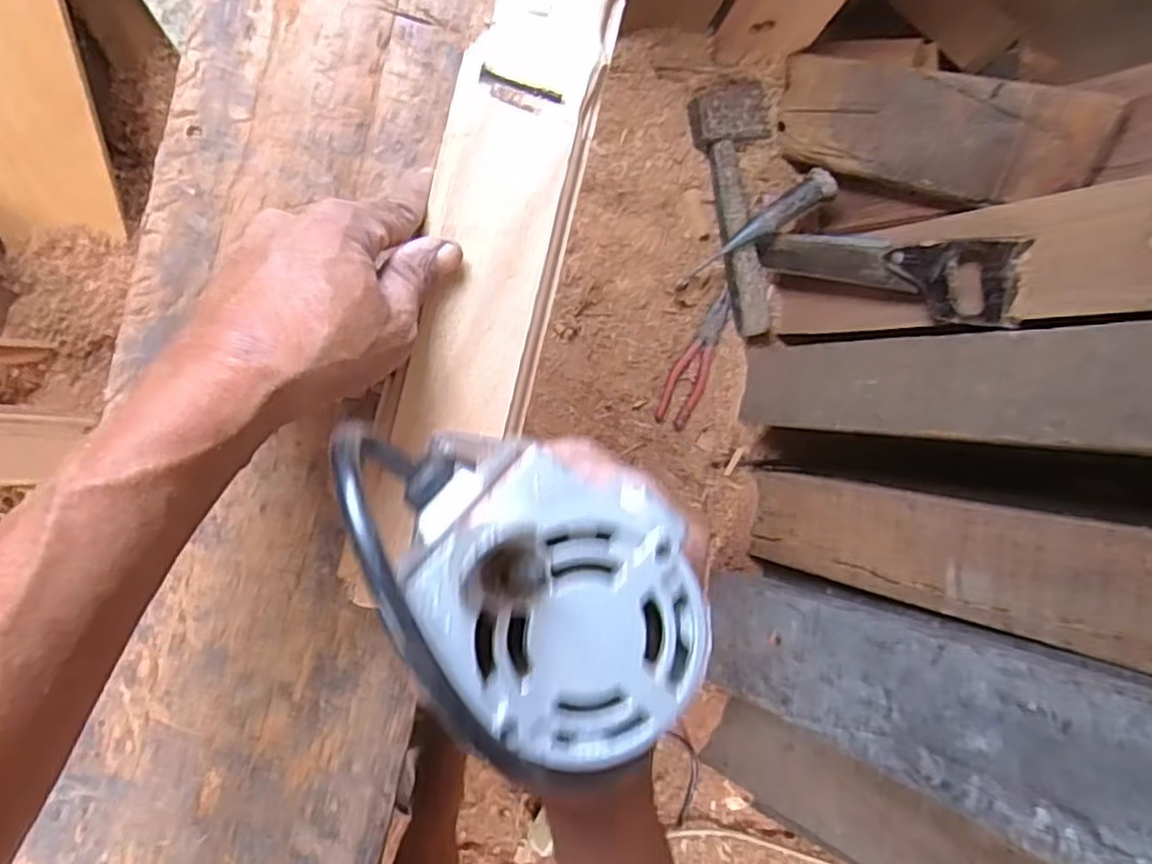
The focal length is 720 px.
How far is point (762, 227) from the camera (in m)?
0.942
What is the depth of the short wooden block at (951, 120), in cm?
84.7
